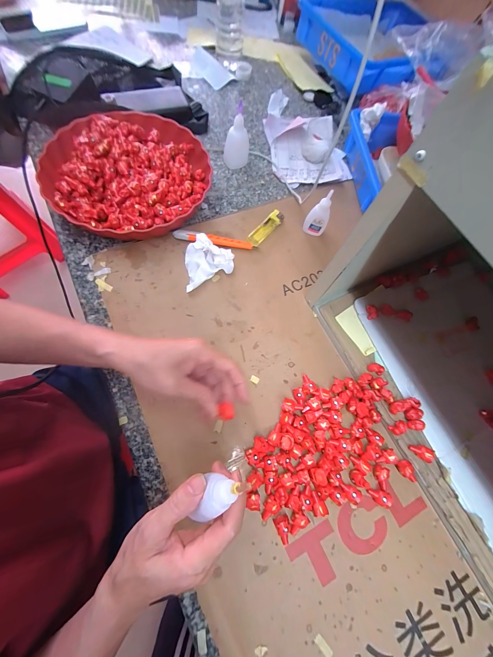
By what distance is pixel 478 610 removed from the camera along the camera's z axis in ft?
0.910

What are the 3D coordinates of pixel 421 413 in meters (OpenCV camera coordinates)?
(0.220, 0.107, 0.317)

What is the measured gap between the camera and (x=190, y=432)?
0.308 meters

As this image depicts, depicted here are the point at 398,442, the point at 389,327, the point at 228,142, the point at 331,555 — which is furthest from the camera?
the point at 228,142

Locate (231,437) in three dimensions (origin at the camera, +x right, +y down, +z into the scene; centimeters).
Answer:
(-1.8, 13.3, 30.8)

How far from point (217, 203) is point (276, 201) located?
104 millimetres

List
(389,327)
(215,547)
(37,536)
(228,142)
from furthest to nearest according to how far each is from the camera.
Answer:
(228,142) > (389,327) > (37,536) > (215,547)

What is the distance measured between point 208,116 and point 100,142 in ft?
0.773

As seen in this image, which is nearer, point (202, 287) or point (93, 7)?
point (202, 287)

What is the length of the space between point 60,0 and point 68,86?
468 millimetres

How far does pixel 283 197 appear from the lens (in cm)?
46.4

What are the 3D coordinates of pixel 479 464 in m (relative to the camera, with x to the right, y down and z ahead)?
(0.289, 0.169, 0.313)

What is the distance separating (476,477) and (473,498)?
0.023 m

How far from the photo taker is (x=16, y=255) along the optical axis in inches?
38.93

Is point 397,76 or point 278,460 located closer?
point 278,460

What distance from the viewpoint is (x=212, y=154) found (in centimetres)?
47.8

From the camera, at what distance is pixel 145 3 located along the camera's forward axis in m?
0.624

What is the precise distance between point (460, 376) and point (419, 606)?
0.271 m

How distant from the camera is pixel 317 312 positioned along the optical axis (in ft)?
1.215

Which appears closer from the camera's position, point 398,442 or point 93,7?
point 398,442

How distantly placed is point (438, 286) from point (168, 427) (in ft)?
1.465

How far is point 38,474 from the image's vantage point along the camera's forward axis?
250 millimetres

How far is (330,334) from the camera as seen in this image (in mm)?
361
